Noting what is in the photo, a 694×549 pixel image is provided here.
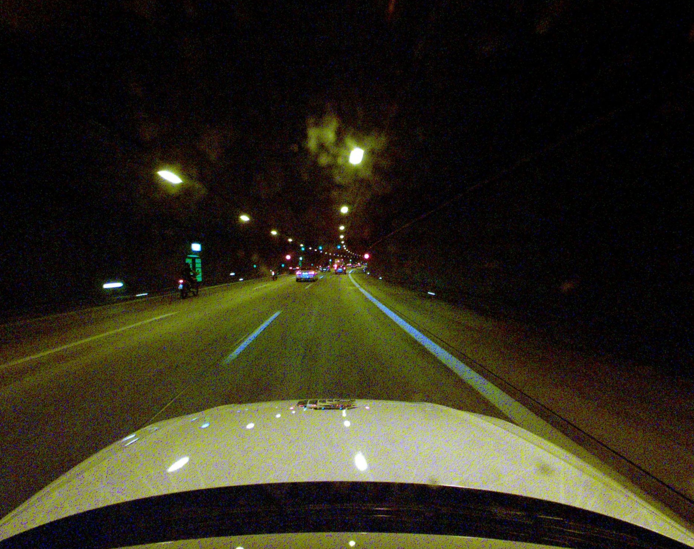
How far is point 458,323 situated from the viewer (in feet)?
31.0

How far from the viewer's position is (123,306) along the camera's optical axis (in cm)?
1385

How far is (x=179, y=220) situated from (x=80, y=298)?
968cm

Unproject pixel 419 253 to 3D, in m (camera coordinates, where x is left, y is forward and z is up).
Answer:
(-4.47, 22.79, 1.34)

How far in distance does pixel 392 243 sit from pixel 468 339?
26.6m

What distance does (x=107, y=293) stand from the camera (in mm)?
16030

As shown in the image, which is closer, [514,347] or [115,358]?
[115,358]

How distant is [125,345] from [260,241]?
40.2 m

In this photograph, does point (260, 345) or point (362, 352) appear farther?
point (260, 345)

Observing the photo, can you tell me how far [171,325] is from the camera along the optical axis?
9.30 metres

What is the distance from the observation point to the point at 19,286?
37.6 feet

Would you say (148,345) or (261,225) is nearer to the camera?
(148,345)

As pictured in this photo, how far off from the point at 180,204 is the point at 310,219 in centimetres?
1075

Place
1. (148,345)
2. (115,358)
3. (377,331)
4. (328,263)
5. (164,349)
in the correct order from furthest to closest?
(328,263) > (377,331) > (148,345) > (164,349) > (115,358)

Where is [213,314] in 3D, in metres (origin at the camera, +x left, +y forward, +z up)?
(4.32, 11.31, -1.25)

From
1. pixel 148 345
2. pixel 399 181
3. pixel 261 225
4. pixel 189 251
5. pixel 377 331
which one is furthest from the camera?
pixel 261 225

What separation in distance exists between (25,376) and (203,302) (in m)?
10.2

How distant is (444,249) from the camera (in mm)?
17987

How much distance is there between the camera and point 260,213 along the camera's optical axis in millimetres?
22678

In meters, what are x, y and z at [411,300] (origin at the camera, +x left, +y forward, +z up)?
(-2.69, 15.50, -1.05)

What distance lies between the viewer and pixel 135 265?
60.9ft

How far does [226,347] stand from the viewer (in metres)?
6.75

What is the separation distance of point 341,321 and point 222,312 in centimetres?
454
